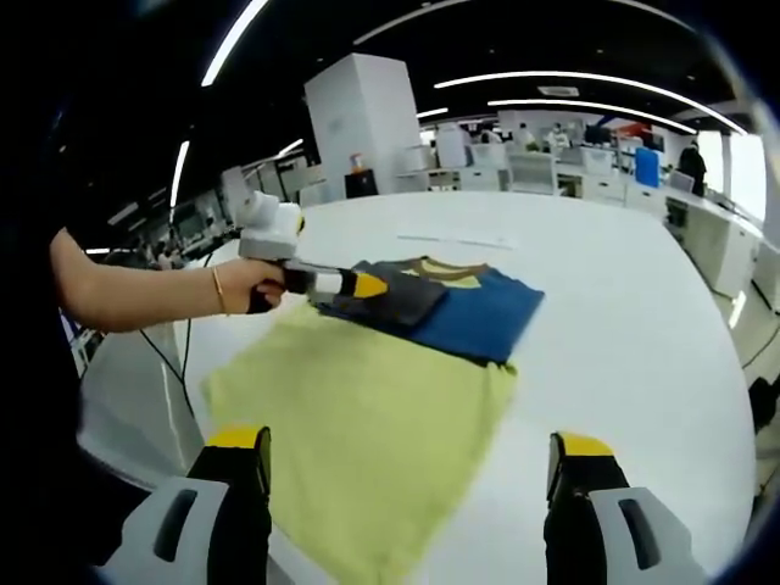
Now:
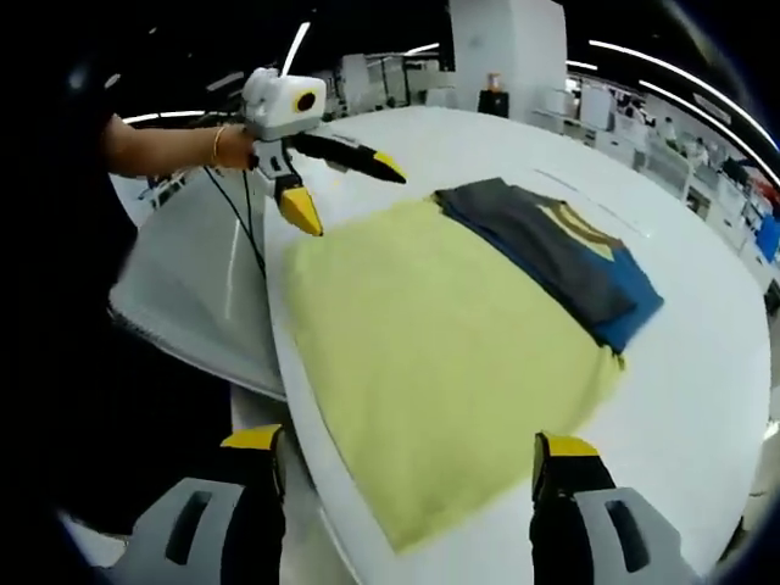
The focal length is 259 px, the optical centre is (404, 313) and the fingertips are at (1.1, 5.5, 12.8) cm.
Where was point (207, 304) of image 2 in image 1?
[156, 443]
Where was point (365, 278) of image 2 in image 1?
[267, 392]
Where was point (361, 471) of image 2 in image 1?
[308, 544]
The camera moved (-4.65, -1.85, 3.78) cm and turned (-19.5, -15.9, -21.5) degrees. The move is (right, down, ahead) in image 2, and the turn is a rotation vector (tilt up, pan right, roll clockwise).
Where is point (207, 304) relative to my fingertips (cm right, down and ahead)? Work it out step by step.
In image 1: (156, 443)
Lens distortion: too large to triangulate
Estimated depth ≈ 21.2 cm
Right of the camera ≈ -20.4 cm
Down from the camera ≈ -1.0 cm
Offset = (right, down, depth) − fingertips = (-20.4, -1.0, 21.2) − (1.1, 5.5, 12.8) = (-21.5, -6.5, 8.4) cm
Between the fingers? no
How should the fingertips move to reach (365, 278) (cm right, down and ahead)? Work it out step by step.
In image 1: (267, 392)
Lens distortion: too large to triangulate
Estimated depth ≈ 27.6 cm
Right of the camera ≈ -4.3 cm
Down from the camera ≈ -3.8 cm
Offset = (right, down, depth) − fingertips = (-4.3, -3.8, 27.6) − (1.1, 5.5, 12.8) = (-5.4, -9.3, 14.8) cm
Between the fingers? no
